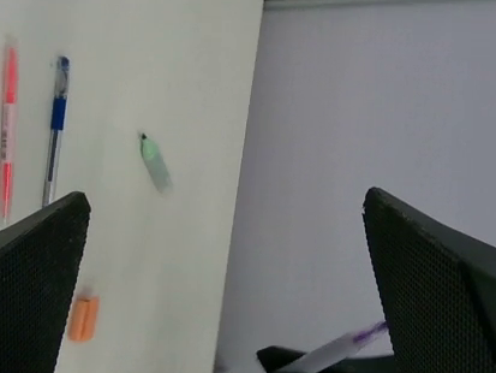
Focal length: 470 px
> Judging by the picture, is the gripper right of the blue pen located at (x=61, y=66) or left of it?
right
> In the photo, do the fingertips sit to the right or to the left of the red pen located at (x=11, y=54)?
right
